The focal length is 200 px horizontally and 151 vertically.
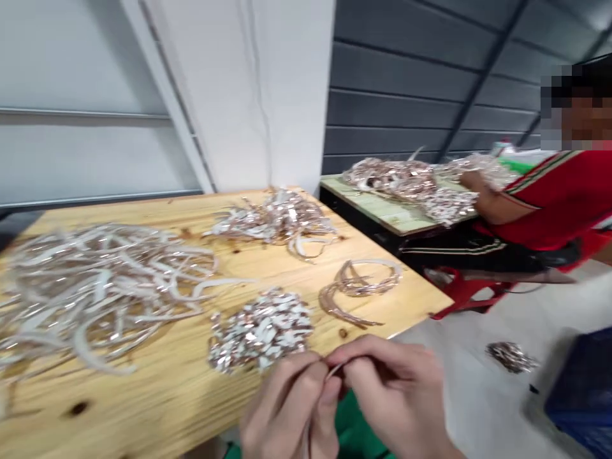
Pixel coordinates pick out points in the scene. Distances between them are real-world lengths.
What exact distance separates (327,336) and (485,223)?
28.72 inches

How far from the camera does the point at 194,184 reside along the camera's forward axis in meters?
0.758

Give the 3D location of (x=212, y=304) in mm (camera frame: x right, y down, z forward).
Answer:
(-159, 172, 363)

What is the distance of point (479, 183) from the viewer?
2.423 feet

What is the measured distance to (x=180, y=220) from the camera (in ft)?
2.050

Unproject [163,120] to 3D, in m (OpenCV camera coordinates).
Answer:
(-0.387, -0.401, 0.593)

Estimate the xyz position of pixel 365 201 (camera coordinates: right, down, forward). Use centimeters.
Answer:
(23.0, -14.2, 75.2)

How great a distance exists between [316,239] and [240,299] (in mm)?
263

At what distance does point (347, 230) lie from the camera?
589mm

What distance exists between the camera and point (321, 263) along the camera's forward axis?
45.3 centimetres

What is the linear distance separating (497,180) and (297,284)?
4.026ft

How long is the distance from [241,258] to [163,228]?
0.907 feet

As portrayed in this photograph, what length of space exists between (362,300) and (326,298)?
7.2 centimetres

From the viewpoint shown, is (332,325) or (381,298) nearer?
(332,325)

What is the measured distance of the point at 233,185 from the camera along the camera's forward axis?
83.3cm

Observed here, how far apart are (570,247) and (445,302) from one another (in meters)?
0.736

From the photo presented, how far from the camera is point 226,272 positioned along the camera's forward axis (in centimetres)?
43.3

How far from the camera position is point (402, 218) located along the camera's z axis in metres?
0.640

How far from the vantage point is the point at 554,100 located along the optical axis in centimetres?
47.9
